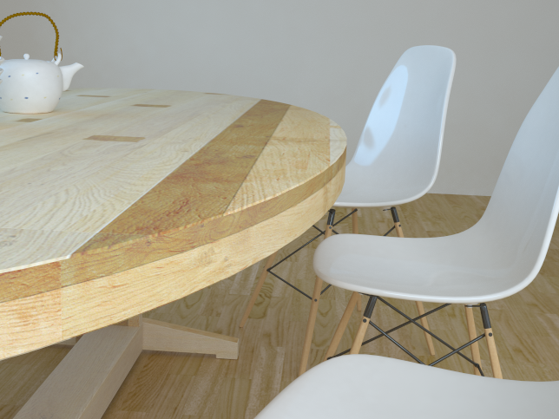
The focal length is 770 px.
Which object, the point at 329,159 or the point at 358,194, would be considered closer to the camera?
the point at 329,159

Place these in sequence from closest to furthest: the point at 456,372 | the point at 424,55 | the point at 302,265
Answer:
the point at 456,372 → the point at 424,55 → the point at 302,265

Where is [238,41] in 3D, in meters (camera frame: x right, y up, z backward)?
(-0.25, 1.03, -4.67)

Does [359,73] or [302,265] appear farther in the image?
[359,73]

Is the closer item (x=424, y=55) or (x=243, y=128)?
(x=243, y=128)

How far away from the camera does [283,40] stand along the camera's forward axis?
4.66 meters

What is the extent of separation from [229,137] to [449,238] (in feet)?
2.06

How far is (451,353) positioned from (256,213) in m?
0.76

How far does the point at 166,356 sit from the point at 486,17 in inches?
127

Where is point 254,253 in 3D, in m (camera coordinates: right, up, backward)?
(-0.03, -0.05, -0.82)

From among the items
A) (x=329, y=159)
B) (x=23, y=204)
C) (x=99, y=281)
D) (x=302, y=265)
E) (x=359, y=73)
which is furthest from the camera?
(x=359, y=73)

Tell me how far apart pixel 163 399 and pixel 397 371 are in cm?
106

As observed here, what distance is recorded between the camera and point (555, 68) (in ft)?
15.1

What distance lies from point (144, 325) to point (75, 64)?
84cm

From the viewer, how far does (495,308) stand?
2.72 meters

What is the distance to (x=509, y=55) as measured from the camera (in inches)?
181

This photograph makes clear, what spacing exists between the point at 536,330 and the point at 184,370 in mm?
1168

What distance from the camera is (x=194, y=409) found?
191 cm

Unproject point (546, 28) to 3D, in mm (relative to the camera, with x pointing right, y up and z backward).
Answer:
(1589, 1081, -4544)

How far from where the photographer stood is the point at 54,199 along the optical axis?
78 cm

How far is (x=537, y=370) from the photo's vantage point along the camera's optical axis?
221 cm

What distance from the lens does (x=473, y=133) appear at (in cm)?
470

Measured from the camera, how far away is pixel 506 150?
4.71 metres
